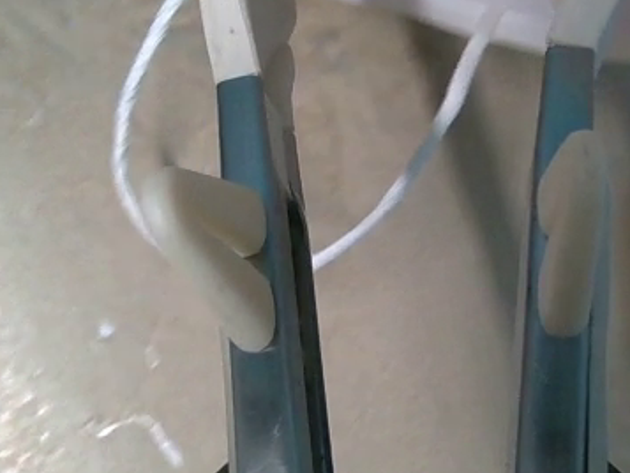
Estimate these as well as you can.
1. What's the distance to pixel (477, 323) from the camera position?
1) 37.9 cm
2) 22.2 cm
2
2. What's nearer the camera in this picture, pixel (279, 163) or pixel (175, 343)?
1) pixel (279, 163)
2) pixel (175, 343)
1
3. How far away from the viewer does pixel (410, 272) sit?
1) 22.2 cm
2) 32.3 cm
1
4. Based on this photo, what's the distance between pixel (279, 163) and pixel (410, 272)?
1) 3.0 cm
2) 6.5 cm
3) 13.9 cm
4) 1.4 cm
3
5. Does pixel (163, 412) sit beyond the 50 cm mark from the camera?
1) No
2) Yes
1
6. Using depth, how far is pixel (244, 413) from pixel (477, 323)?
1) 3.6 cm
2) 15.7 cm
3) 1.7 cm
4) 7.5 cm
2
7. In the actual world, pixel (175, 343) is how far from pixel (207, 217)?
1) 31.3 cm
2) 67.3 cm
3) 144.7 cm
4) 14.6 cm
4
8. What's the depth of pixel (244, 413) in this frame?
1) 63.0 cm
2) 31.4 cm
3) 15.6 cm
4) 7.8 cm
4
